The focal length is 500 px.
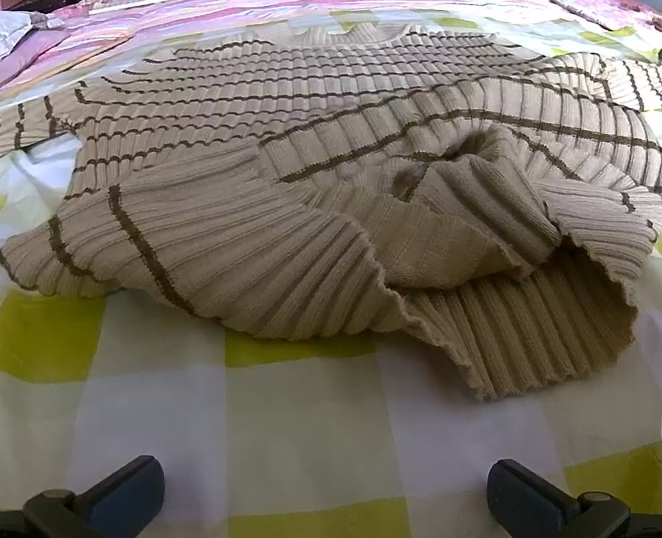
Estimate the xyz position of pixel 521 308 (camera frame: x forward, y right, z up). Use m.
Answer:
(0.177, 0.071, -0.013)

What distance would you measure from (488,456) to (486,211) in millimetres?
93

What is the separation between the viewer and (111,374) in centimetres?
17.1

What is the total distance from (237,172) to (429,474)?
0.492ft

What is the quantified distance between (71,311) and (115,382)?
0.049m

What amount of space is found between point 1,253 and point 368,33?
1.317 feet

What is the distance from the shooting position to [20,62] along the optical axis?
666 mm

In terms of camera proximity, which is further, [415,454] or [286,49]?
[286,49]

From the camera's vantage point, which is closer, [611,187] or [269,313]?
[269,313]

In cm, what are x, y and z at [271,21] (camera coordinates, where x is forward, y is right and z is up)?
(62.4, -8.0, 34.6)

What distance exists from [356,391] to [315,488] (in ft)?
0.123

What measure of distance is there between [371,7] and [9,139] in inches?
21.96

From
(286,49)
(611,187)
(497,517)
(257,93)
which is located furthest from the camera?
(286,49)

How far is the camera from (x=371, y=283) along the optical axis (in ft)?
0.486

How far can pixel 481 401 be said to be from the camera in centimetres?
15.9

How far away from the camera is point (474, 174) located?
0.628 feet

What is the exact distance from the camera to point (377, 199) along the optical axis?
0.192 m

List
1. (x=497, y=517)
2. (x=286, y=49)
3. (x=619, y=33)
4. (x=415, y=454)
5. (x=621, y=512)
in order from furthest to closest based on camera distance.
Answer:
(x=619, y=33) > (x=286, y=49) > (x=415, y=454) > (x=497, y=517) > (x=621, y=512)

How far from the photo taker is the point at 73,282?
6.93 inches

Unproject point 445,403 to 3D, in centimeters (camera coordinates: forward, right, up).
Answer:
(15.9, 3.8, -4.4)

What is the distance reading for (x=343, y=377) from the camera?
0.553 feet

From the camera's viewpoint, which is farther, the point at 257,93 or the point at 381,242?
the point at 257,93

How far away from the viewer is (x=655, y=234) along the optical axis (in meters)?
0.201
